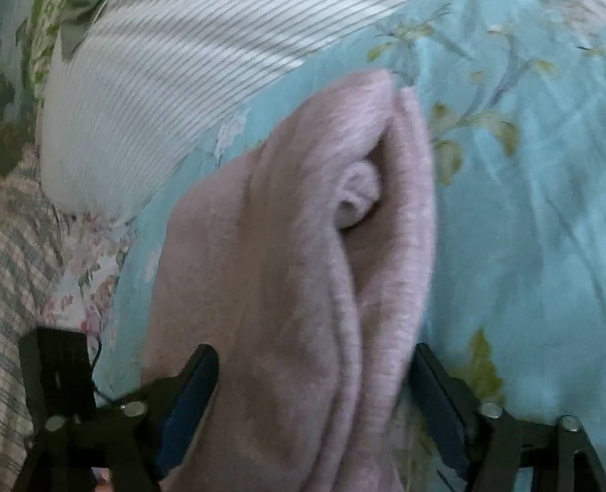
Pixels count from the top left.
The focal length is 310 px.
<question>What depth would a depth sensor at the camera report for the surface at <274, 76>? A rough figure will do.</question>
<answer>It's roughly 338 mm from the lens.</answer>
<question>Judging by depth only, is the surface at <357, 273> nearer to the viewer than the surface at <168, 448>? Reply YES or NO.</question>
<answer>NO</answer>
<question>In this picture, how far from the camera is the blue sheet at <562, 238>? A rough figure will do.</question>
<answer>The blue sheet at <562, 238> sits about 76 mm away.</answer>
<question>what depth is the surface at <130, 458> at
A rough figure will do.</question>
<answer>Approximately 49 mm.</answer>
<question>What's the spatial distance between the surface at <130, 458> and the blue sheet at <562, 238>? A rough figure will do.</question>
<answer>approx 140 mm</answer>
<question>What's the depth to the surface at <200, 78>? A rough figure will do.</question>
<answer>It's about 347 mm away.</answer>
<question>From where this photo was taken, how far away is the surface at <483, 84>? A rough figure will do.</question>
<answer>Roughly 123 mm.</answer>
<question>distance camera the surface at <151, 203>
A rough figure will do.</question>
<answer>It's roughly 576 mm from the lens.</answer>
